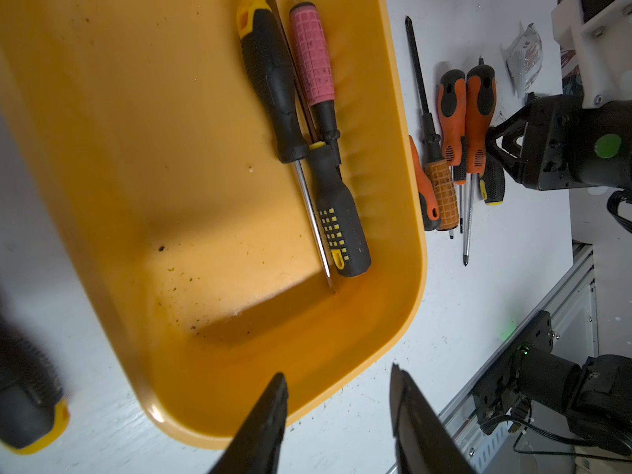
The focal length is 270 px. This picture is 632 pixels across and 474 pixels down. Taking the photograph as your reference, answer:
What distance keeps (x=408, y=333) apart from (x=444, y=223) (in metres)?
0.109

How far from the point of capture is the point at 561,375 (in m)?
0.306

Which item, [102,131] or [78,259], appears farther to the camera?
[102,131]

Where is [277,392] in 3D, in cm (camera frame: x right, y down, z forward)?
(-1.1, 4.4, 8.3)

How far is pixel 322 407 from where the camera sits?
0.729ft

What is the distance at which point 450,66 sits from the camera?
26.0 cm

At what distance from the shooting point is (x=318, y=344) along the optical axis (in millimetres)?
179

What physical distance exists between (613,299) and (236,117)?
2.452ft

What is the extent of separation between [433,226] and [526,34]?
292 millimetres

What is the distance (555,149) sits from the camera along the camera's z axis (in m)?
0.177

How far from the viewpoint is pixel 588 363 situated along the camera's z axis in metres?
0.300

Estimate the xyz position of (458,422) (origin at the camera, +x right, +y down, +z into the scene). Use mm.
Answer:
(173, 210, 311)

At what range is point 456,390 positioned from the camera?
1.010 ft

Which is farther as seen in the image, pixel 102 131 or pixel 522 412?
pixel 522 412

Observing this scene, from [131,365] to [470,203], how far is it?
316 millimetres

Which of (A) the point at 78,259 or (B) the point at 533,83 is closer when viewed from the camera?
(A) the point at 78,259

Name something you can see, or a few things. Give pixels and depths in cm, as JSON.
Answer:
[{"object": "mustard-yellow storage box", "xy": [166, 163], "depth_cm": 15.8}]

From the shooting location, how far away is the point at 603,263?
48.1 cm
